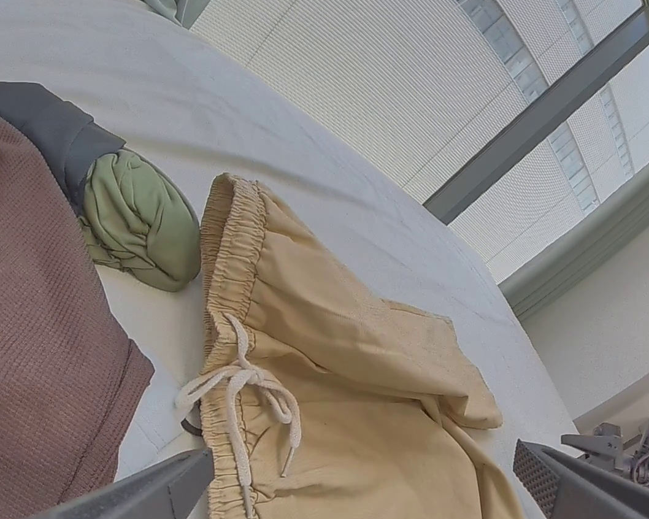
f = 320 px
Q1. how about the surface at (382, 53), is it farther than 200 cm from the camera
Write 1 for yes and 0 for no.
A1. 0

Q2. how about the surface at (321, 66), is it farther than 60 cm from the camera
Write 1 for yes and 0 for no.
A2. 1

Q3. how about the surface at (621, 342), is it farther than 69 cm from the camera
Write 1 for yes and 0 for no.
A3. 1

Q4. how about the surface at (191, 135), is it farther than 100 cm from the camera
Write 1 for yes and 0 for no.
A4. 0

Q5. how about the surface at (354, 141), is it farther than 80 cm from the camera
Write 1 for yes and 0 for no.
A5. 1

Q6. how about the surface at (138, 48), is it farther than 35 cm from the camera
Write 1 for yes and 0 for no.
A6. 1

